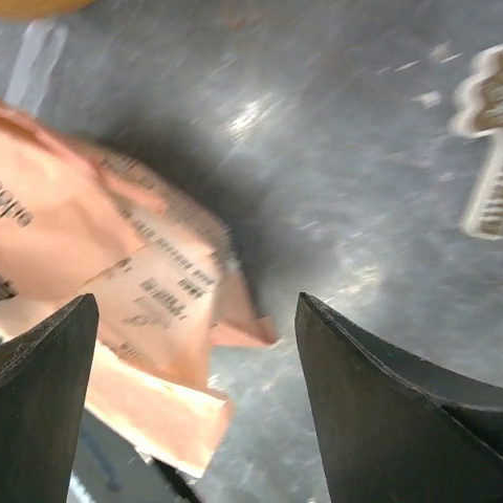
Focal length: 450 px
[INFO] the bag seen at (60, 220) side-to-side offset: 77 mm left.
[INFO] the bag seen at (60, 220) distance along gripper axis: 95 mm.
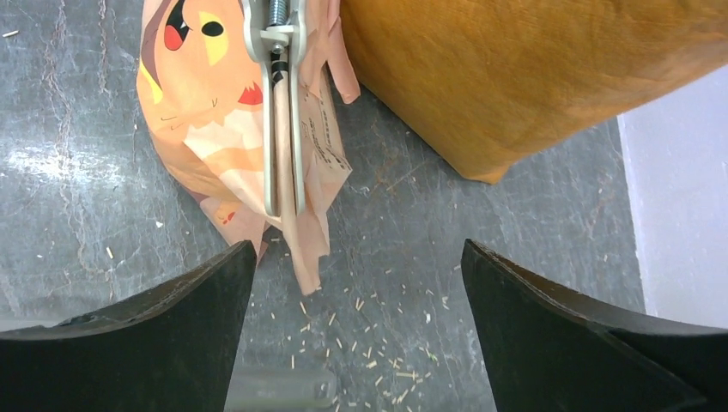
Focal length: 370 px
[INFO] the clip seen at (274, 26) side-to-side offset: 29 mm left.
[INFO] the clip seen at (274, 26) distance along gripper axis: 51 mm.
